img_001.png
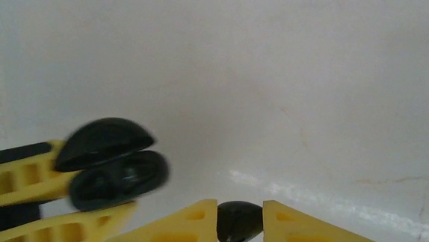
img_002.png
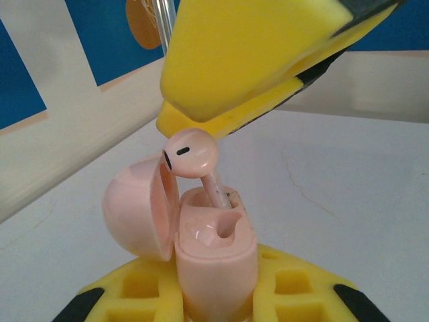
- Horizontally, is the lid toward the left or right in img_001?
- Left
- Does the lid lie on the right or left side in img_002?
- Left
